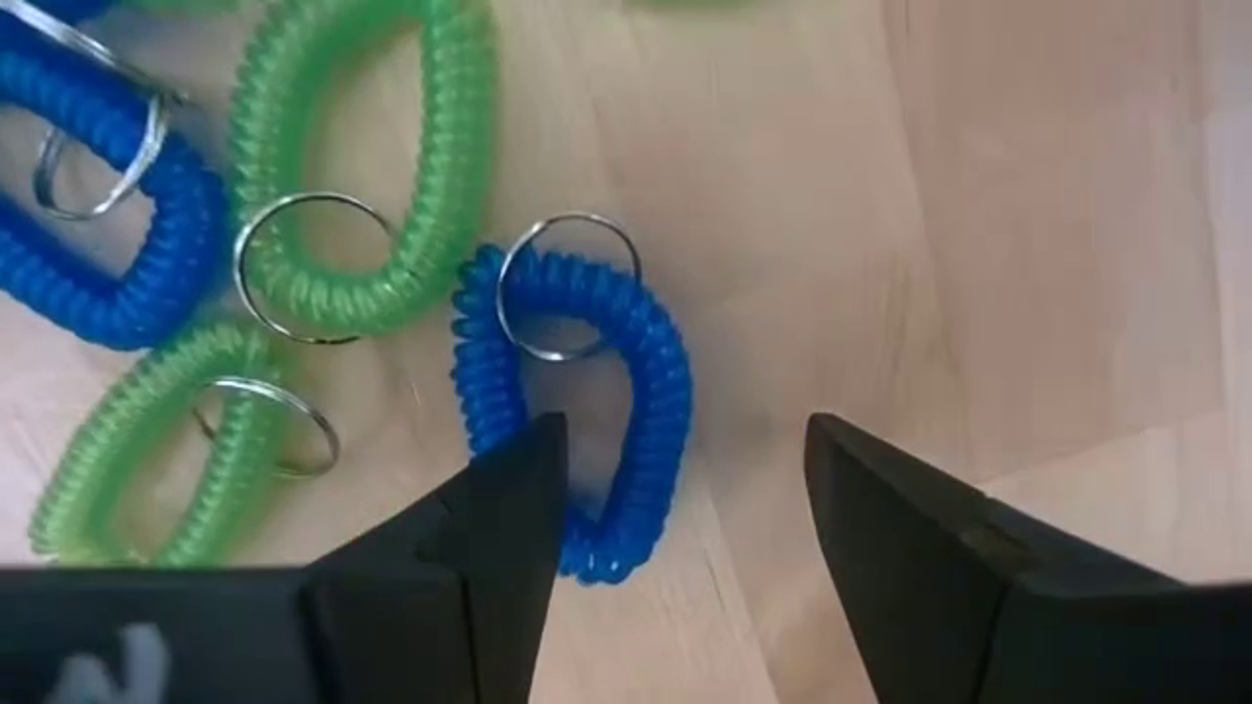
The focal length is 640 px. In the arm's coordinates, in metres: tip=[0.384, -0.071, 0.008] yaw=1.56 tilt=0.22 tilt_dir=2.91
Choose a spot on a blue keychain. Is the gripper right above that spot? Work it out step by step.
Blue keychain: pixel (595, 423)
Where the gripper would land: (688, 461)
Error right in the picture ~ -0.016 m
Error up in the picture ~ 0.006 m
Picture right, in the arm's axes = (cos(yaw), sin(yaw)) = (cos(1.56), sin(1.56)) = (0.011, 1.000)
Picture up, in the arm's axes = (-sin(yaw), cos(yaw)) = (-1.000, 0.011)
Move = error right * picture right + error up * picture up = -0.016 * (0.011, 1.000) + 0.006 * (-1.000, 0.011) = (-0.006, -0.016) m
Target = tip + move = (0.384, -0.071) + (-0.006, -0.016) = (0.378, -0.087) m
Length of the move = sqrt((-0.006)**2 + (-0.016)**2) = 0.017 m
Lined up (within 0.02 m)? 0.017 < 0.02, so yes
